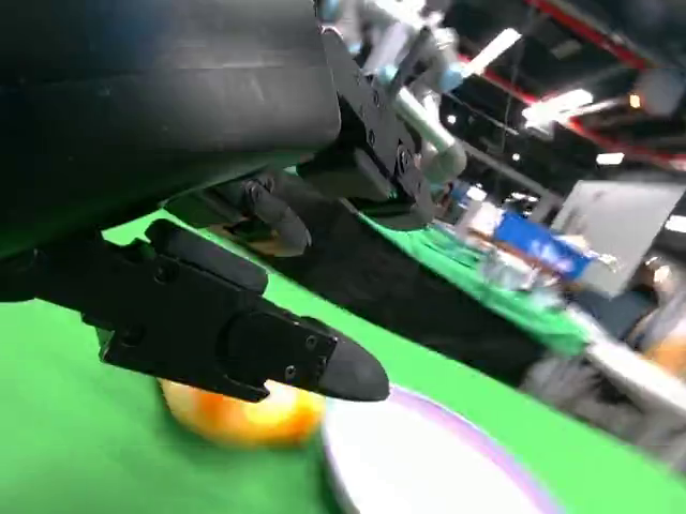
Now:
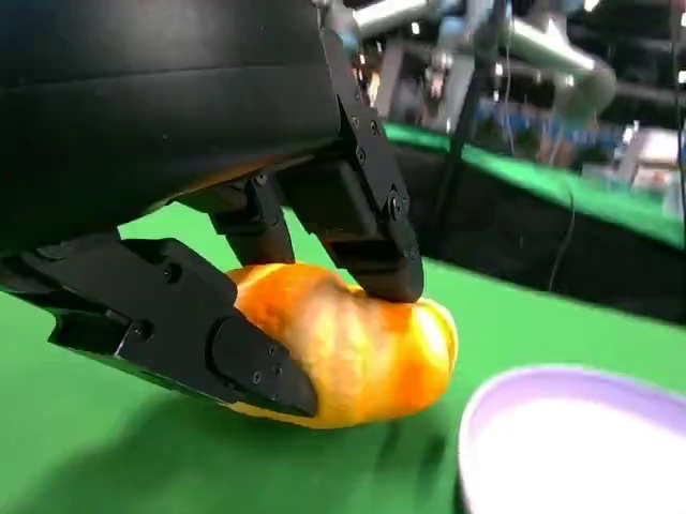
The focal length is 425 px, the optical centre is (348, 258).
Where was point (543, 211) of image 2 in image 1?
[393, 257]
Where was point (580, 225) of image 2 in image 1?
[416, 273]
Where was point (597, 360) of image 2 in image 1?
[406, 382]
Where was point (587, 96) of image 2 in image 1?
[444, 164]
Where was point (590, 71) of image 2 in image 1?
[449, 145]
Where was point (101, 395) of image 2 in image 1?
[77, 375]
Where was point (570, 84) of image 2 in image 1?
[433, 150]
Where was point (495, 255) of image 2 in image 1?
[350, 285]
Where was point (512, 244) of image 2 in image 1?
[365, 279]
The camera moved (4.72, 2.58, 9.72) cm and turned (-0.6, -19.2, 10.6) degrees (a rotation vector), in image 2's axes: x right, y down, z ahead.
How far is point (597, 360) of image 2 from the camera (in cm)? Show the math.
Same point in image 1: (406, 382)
Lens distortion: small
Corrected for the turn = (406, 382) rotated by (0.6, 19.2, -10.6) degrees = (589, 363)
Shift in x = 589 − 597 = -8 px, too small to triangulate
Depth ≈ 30.0 cm
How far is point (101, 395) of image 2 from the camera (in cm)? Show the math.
Same point in image 1: (77, 375)
Lens distortion: small
Corrected for the turn = (77, 375) rotated by (0.6, 19.2, -10.6) degrees = (268, 385)
Shift in x = 268 − 101 = 167 px
Pixels from centre = 268 − 348 = -80 px
Depth = (focal length × move right − pixels from centre × move ahead) / shift = (425 × 4.72 − (-80) × 9.72) / 167 = (2006 − (-777.6)) / 167 = 2783.6 / 167 = 16.7 cm
